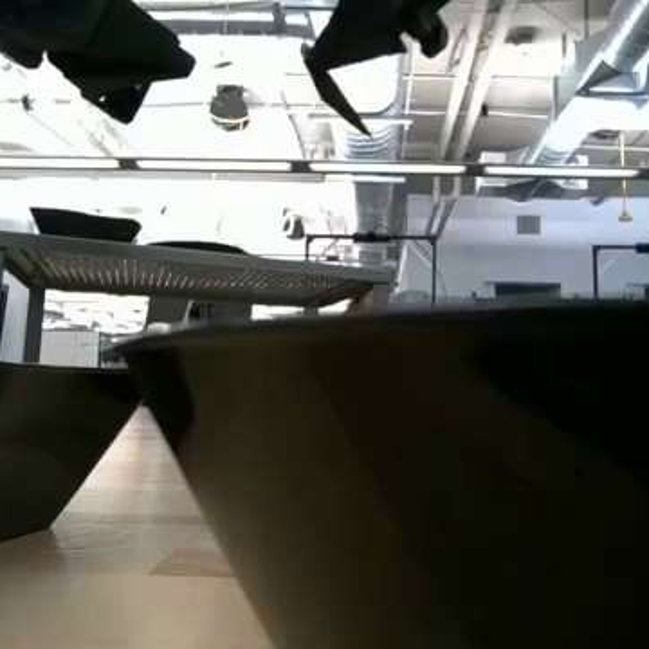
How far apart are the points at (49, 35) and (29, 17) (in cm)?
1.1
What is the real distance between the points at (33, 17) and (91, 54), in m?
0.043
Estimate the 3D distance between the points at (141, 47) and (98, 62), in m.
0.050
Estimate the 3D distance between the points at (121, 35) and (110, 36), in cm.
0.5
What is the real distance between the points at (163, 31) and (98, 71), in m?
0.056
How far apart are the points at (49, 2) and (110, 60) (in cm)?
3.7
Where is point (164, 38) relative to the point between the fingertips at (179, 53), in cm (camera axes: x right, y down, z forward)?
-0.3, -0.1, -1.2
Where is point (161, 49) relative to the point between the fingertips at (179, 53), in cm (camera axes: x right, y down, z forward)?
-0.5, 0.4, -1.2
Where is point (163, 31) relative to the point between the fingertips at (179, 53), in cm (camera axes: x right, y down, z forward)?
-0.4, -0.5, -1.2
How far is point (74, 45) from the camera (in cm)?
27.9
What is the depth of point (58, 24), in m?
0.271
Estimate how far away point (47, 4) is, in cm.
27.6
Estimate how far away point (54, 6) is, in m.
0.276
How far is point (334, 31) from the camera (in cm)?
44.9
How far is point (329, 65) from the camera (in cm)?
46.1
